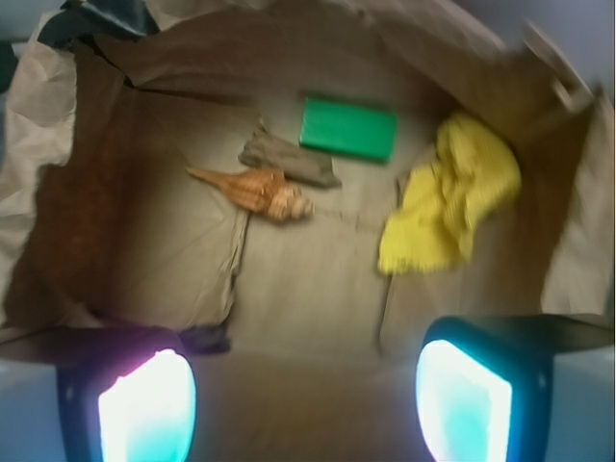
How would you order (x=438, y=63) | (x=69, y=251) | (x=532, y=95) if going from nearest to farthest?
(x=532, y=95)
(x=438, y=63)
(x=69, y=251)

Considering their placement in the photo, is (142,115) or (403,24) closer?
(403,24)

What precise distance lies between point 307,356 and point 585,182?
178mm

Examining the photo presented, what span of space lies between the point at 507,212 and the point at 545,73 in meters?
0.11

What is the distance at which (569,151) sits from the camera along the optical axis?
0.12 metres

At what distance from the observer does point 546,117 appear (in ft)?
0.42

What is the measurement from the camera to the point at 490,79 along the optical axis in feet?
0.45

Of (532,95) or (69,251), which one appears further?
(69,251)

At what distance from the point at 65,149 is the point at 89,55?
0.07 meters

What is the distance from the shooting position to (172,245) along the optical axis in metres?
0.21

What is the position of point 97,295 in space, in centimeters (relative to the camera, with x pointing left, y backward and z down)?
(13.1, -20.7, 4.0)

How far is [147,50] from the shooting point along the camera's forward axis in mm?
164

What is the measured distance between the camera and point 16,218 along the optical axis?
97 mm

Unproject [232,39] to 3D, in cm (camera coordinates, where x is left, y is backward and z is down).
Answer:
(3.4, -17.5, -11.1)

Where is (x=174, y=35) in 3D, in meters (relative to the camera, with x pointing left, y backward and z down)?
(0.061, -0.159, -0.105)

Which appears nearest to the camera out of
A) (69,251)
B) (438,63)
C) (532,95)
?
(532,95)

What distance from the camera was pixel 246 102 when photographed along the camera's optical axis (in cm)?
21.2

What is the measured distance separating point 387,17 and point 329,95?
0.08 meters

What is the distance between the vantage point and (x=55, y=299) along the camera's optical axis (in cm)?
13.5

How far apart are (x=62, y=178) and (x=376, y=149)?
7.54 inches

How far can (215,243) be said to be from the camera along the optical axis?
0.21 m

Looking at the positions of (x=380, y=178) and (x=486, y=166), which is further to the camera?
(x=380, y=178)

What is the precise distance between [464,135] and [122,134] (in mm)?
214
